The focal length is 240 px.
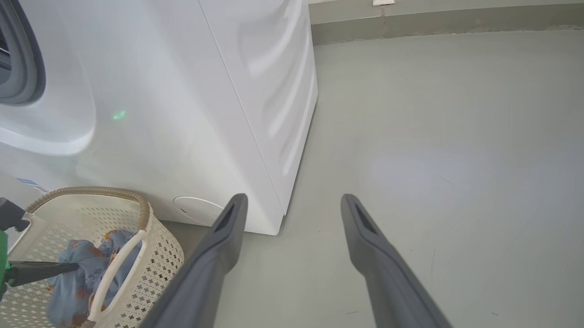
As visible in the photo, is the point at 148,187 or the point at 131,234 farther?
the point at 131,234

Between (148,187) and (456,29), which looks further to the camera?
(456,29)

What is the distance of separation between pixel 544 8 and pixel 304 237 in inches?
36.44

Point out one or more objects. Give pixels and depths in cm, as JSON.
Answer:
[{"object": "white washing machine", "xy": [171, 86], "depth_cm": 18.0}, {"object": "basket", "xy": [143, 216], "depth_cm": 30.9}, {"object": "clothes", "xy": [75, 283], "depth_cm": 32.3}, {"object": "round cover", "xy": [193, 208], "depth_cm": 36.1}, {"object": "grey skirting", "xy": [435, 21], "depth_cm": 72.8}]

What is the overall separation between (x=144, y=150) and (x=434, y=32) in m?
0.892

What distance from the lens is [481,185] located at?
39.8cm

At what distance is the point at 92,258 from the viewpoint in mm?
362

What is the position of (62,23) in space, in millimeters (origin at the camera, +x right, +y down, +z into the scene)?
(-164, -101, 156)

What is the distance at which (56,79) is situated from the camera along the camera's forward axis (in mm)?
227

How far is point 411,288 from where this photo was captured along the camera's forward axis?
6.6 centimetres

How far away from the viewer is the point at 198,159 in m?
0.252

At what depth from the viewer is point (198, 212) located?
370mm

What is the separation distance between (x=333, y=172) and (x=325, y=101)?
243 millimetres

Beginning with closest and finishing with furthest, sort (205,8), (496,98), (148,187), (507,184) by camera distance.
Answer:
(205,8), (148,187), (507,184), (496,98)

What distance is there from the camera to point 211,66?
0.196 metres

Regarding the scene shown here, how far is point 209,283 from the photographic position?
0.210ft

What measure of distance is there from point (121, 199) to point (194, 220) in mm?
118

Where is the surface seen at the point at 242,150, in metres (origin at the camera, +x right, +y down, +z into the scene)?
(-0.053, -0.015, 0.254)
